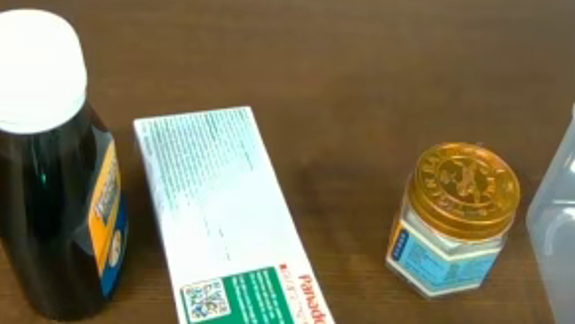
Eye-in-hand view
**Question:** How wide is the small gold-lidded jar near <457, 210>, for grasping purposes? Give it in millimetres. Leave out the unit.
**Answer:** 38

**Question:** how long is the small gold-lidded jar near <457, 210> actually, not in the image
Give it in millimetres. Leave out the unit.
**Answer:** 62

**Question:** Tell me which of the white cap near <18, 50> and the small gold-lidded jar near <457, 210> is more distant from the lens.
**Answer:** small gold-lidded jar

